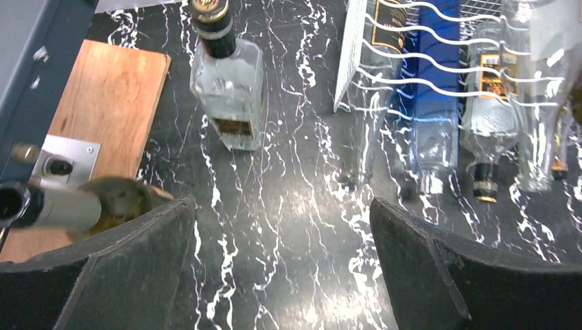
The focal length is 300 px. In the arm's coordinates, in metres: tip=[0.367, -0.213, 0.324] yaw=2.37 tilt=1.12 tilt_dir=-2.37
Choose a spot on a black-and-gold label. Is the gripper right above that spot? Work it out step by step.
Black-and-gold label: at (388, 16)
Spot straight below the gripper: (273, 229)
Gap right in the picture ≈ 0.162 m
Gap up in the picture ≈ 0.295 m
Picture right, in the arm's axes = (cos(yaw), sin(yaw)) = (cos(2.37), sin(2.37)) = (-0.717, 0.697)
Picture up, in the arm's axes = (-sin(yaw), cos(yaw)) = (-0.697, -0.717)
Move = gap right × picture right + gap up × picture up = 0.162 × (-0.717, 0.697) + 0.295 × (-0.697, -0.717) = (-0.322, -0.099) m
New position = tip + move = (0.367, -0.213) + (-0.322, -0.099) = (0.045, -0.312) m
Distance to move = √((-0.322)² + (-0.099)²) = 0.337 m
Lined up (within 0.02 m)? 0.337 ≥ 0.02, so no
